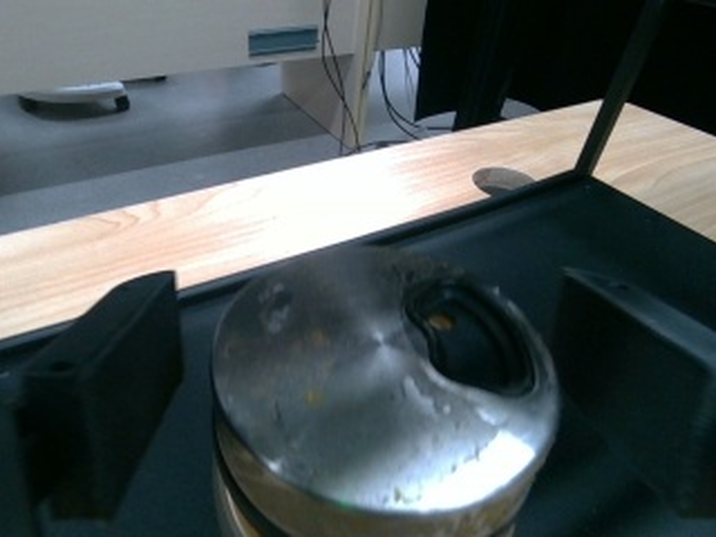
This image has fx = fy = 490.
Query: Compare the depth of the metal-lidded spice jar @ column 377, row 381 and pixel column 211, row 59. Which is farther?
(A) pixel column 211, row 59
(B) the metal-lidded spice jar @ column 377, row 381
Result: (A) pixel column 211, row 59
Query: How far is pixel column 278, row 110 from me, looking through this camera?
(A) 124.2 cm
(B) 76.1 cm
(C) 331.4 cm
(D) 202.9 cm
Result: (D) 202.9 cm
Query: Measure pixel column 582, row 450 to the metal-lidded spice jar @ column 377, row 381, straight line.
(A) 4.8 cm
(B) 9.1 cm
(C) 17.1 cm
Result: (C) 17.1 cm
